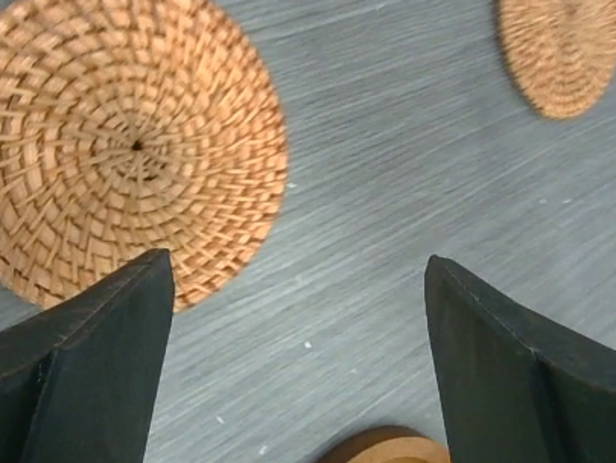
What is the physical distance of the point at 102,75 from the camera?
172 mm

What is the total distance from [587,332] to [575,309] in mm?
21

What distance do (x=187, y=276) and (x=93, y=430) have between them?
10.4 cm

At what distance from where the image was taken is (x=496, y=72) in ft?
0.894

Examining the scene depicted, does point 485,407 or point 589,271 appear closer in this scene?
point 485,407

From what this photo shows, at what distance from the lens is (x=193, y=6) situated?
184 mm

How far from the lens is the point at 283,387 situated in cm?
23.2

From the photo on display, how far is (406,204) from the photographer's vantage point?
254mm

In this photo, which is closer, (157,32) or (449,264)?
(449,264)

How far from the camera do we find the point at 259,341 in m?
0.223

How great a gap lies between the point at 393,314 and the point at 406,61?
4.20 inches

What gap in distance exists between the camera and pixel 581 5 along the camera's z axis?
291 millimetres

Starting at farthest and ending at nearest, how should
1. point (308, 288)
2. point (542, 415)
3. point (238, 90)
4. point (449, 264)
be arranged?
1. point (308, 288)
2. point (238, 90)
3. point (449, 264)
4. point (542, 415)

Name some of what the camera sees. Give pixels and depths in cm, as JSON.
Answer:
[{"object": "woven coaster", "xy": [111, 140], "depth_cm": 17.7}]

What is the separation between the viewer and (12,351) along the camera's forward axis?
83 mm

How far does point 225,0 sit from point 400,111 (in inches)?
3.41

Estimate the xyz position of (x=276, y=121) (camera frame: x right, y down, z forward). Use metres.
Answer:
(-0.011, -0.038, 0.206)

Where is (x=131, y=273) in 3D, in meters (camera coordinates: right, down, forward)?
(-0.037, 0.009, 0.124)
